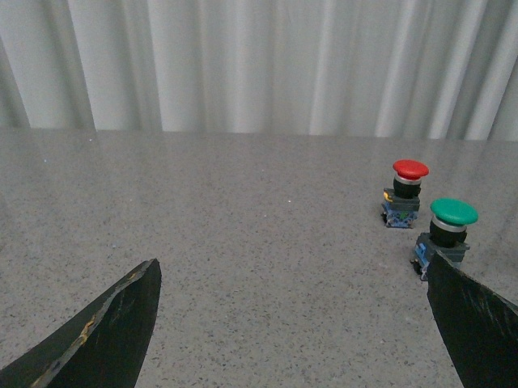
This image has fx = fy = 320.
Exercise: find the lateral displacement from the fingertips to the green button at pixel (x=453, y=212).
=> It's 157 millimetres to the right.
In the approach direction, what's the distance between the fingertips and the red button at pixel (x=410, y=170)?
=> That'd be 240 millimetres.
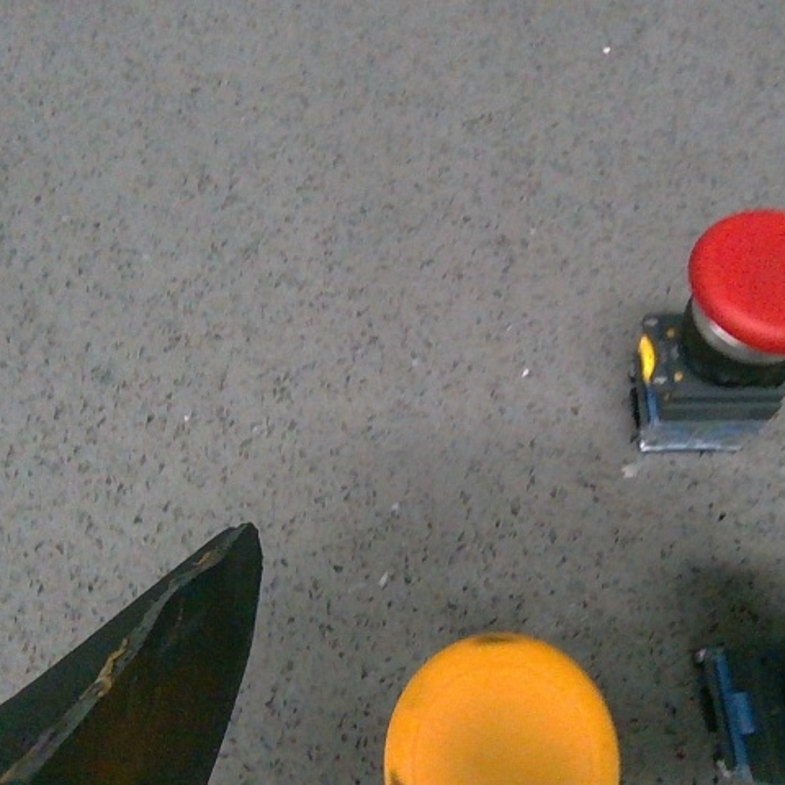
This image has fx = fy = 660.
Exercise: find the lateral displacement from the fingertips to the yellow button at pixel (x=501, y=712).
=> It's 2 millimetres to the left.
